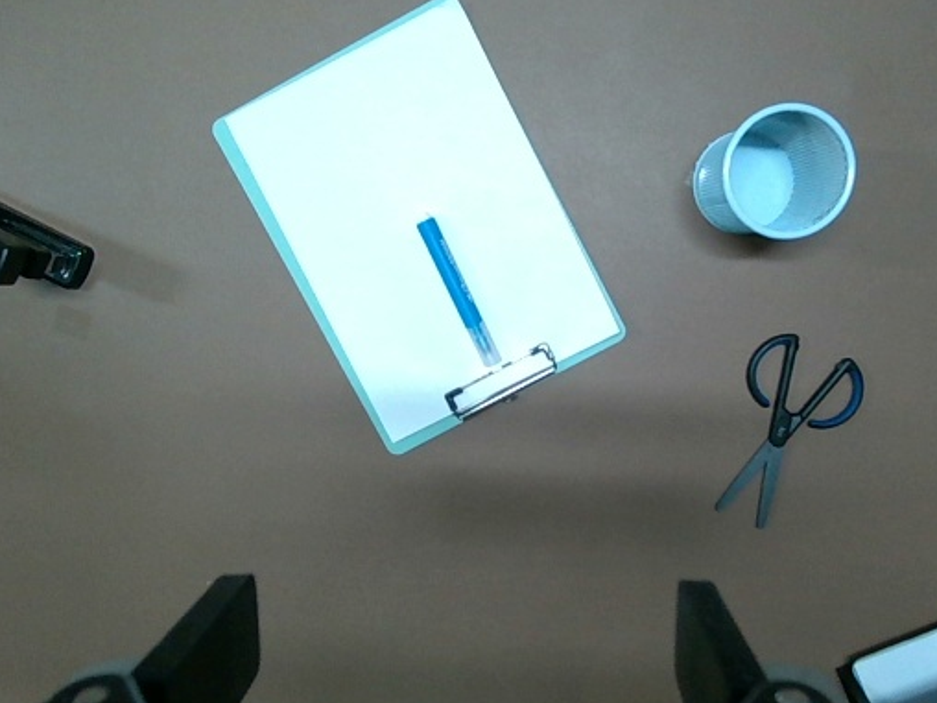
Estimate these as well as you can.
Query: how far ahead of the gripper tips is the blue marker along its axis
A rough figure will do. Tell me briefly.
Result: Approximately 0.42 metres.
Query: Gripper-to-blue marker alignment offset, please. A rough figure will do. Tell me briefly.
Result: 0.04 metres left and 0.06 metres up in the gripper frame.
